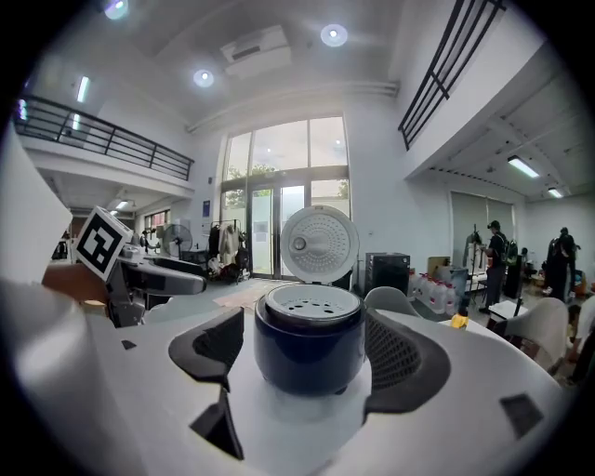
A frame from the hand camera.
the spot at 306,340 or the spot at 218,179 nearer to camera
That would be the spot at 306,340.
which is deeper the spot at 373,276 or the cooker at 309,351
The spot at 373,276 is farther.
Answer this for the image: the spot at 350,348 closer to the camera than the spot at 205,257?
Yes.
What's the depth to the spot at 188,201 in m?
Close to 5.78 m.
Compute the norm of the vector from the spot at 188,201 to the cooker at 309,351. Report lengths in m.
My estimate is 8.13 m.
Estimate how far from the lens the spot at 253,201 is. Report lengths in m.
The depth is 5.51 m.
